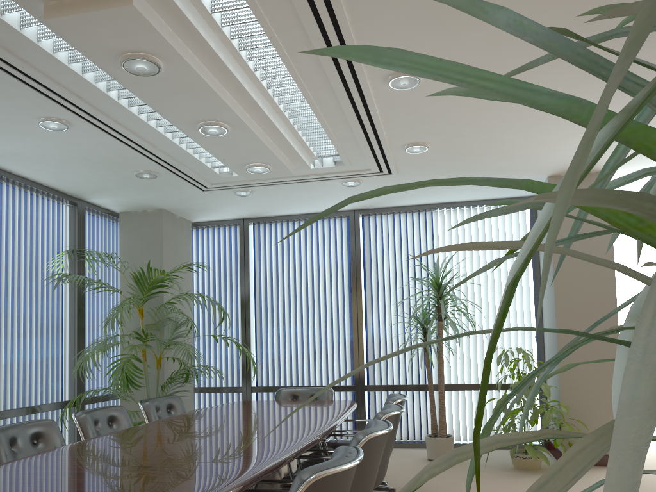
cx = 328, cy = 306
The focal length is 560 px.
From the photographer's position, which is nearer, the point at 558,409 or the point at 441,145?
the point at 441,145

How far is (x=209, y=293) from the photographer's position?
7857 mm

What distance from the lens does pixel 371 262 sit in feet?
24.2

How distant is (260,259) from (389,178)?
247 cm

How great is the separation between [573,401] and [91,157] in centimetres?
527

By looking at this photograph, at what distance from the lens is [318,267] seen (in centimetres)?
754

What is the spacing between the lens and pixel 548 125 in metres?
4.61

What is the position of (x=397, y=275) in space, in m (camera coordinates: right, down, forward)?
(0.90, -0.40, 7.28)

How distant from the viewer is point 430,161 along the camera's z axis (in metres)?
5.43

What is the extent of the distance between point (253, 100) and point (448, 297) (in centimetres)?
415

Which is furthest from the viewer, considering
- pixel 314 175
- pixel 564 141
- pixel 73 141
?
pixel 314 175

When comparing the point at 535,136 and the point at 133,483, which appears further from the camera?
the point at 535,136

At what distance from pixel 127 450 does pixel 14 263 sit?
3320mm

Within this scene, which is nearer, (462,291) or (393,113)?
(393,113)

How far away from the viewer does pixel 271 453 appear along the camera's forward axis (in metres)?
2.97

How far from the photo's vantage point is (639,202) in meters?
0.26

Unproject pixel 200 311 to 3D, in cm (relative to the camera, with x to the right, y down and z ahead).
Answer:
(-177, 7, 783)

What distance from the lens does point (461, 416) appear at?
23.0ft

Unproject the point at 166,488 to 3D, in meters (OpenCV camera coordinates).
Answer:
(-0.65, 0.74, 2.28)

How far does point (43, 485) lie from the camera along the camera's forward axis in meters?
2.39

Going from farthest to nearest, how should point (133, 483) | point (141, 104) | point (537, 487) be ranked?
point (141, 104) > point (133, 483) > point (537, 487)

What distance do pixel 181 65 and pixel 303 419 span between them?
2.56 meters

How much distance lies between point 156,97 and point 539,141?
3268mm
